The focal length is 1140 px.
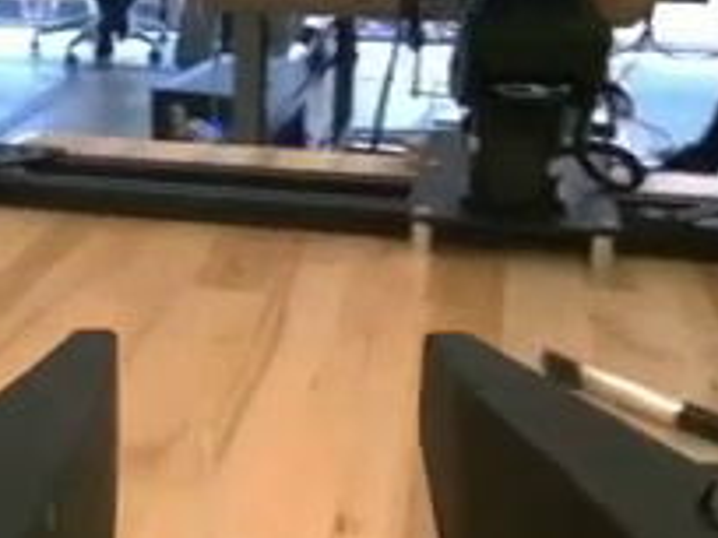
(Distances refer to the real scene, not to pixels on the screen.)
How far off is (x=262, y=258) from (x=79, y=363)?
0.625 metres

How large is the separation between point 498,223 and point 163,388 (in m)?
0.272

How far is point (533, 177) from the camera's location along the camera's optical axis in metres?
0.741

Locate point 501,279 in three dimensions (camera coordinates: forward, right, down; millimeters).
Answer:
(702, 81, 5)

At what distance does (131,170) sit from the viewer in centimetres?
84.1

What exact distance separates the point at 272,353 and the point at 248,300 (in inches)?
2.77

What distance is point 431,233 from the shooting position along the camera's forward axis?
2.461 ft

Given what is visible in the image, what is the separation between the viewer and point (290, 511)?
0.462 m

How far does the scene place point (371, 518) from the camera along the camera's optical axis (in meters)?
0.461

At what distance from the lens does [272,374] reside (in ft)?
1.878

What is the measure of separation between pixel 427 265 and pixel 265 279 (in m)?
0.101

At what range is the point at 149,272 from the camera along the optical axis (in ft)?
2.266

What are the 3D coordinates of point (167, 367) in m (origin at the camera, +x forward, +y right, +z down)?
(0.574, -0.098, 0.050)

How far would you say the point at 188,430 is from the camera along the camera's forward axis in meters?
0.516

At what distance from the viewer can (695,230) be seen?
740 millimetres

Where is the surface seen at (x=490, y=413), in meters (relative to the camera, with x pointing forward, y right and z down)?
(0.091, 0.010, 0.011)
